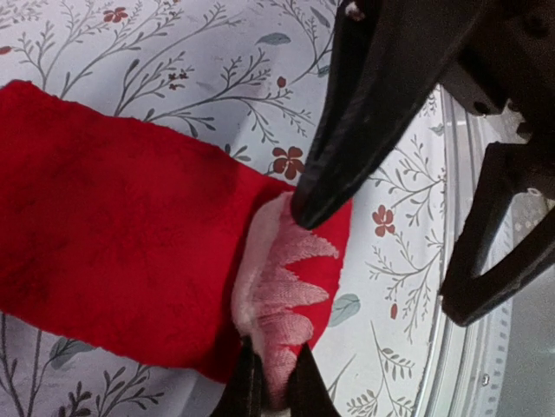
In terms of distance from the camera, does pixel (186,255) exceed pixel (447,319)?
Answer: no
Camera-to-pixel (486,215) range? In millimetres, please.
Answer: 90 millimeters
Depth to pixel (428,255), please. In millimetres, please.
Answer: 164 millimeters
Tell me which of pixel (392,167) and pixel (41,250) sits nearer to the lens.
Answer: pixel (41,250)
